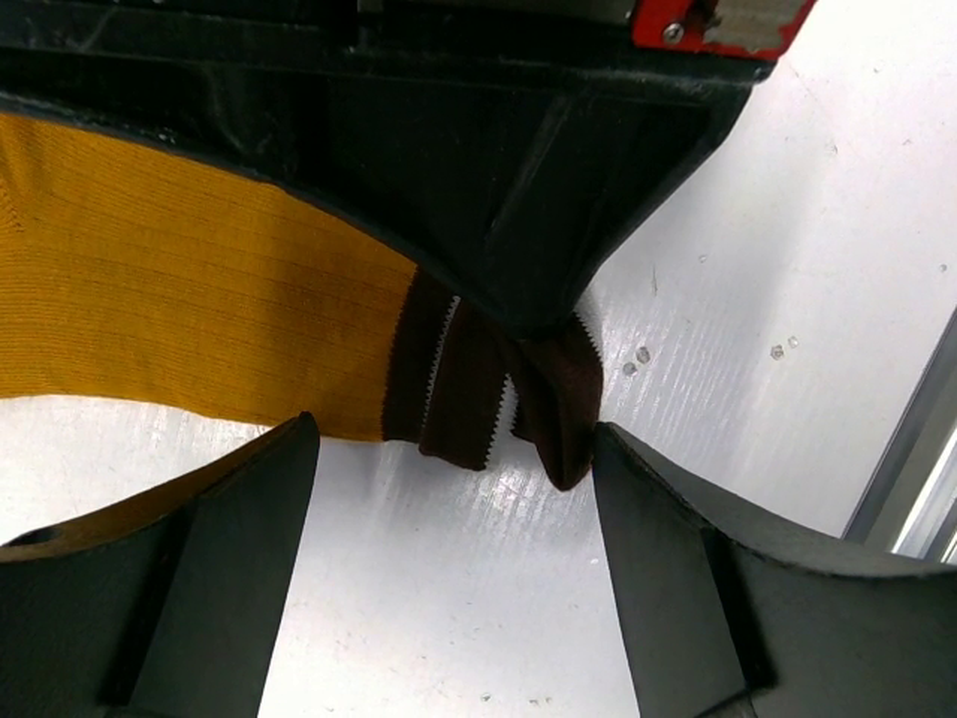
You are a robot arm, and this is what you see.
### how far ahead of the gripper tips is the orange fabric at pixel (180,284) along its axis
Estimated 0.024m.

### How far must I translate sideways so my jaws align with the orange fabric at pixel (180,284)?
Around 0.068m to the left.

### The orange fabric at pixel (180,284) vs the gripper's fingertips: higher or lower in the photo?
The orange fabric at pixel (180,284) is higher in the photo.

